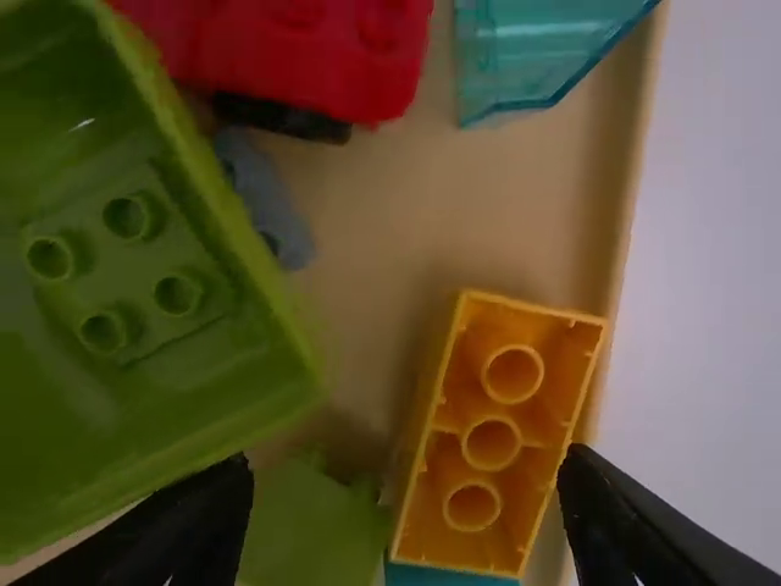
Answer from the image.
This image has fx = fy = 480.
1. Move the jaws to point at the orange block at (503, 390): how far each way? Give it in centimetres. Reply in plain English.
You'd go 2.1cm to the right and 1.0cm up.
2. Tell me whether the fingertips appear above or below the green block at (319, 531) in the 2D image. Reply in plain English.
In the 2D image, the fingertips are above the green block at (319, 531).
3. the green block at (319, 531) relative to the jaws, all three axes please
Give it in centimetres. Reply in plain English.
Shift 1.9cm to the left, 2.1cm down and 0.2cm forward.
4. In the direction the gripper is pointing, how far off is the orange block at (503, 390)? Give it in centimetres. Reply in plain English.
About 1.2cm along the axis.
